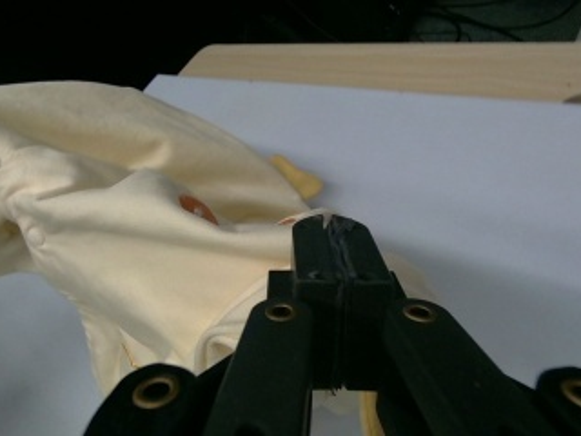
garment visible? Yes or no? yes
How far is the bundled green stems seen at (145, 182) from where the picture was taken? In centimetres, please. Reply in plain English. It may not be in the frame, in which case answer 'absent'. absent
